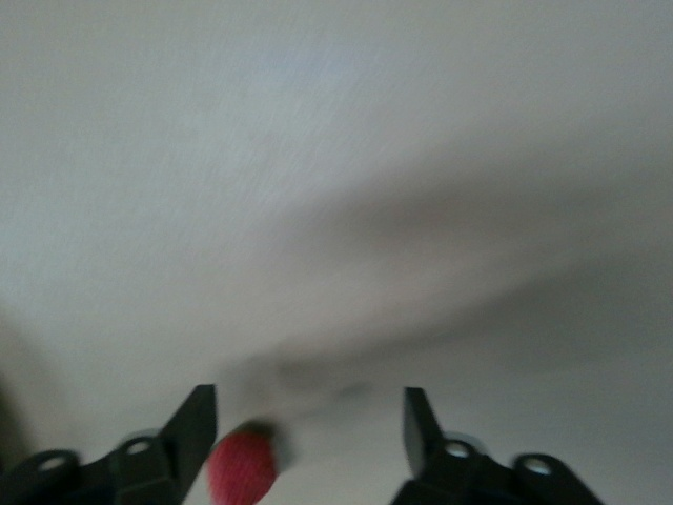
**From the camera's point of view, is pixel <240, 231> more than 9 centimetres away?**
yes

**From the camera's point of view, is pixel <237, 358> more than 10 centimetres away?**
yes

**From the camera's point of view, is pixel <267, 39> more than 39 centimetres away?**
no

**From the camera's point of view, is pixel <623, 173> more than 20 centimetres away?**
no

